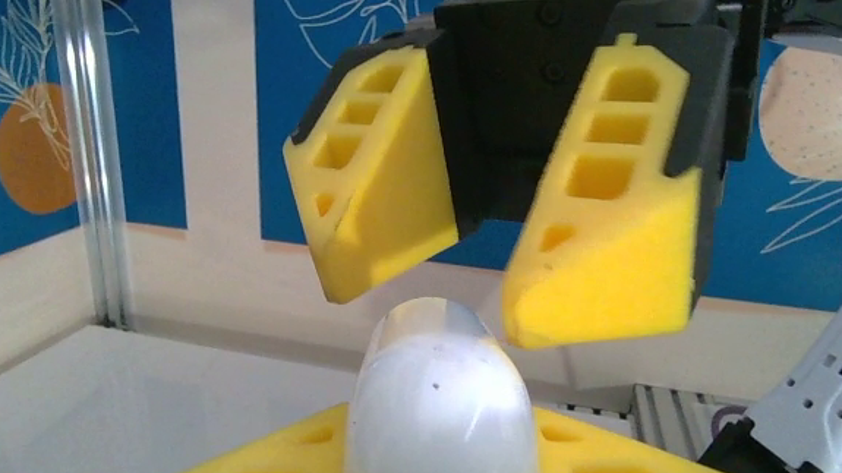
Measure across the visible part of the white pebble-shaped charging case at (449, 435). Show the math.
True size ≈ 2.0 cm
Edges: (347, 435), (535, 435)
Size in pixels = 535 − 347 = 188 px
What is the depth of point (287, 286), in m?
0.779
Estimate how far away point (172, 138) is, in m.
0.754
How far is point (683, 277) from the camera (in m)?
0.099
